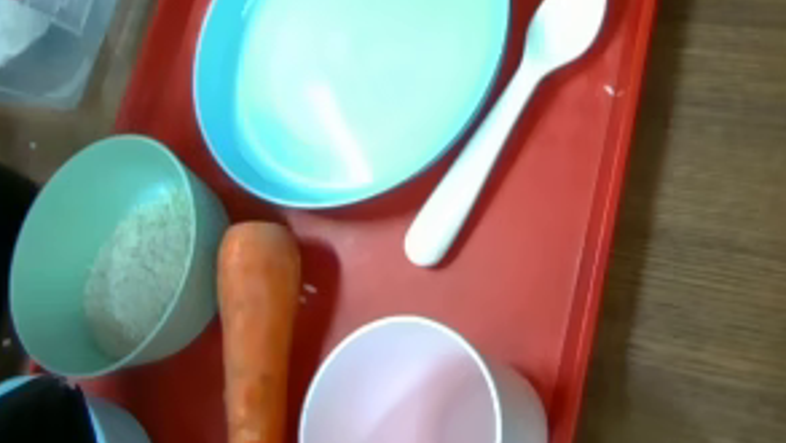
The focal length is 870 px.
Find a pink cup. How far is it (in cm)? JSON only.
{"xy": [422, 425], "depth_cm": 33.0}
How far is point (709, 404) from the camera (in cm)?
34.1
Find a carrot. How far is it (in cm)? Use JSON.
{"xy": [261, 251], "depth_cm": 40.1}
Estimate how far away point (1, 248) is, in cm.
49.5
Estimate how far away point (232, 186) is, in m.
0.465
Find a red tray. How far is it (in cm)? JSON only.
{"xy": [516, 283], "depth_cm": 38.6}
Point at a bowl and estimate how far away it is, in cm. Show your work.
Position in the image: (122, 173)
Opposite edges: (103, 373), (132, 136)
Span in pixels = √((132 − 103)² + (373 − 136)²) = 239 px
Physical span ≈ 12.1 cm
Depth = focal length × physical span ÷ span in pixels = 870 × 12.1 ÷ 239 = 44.0 cm
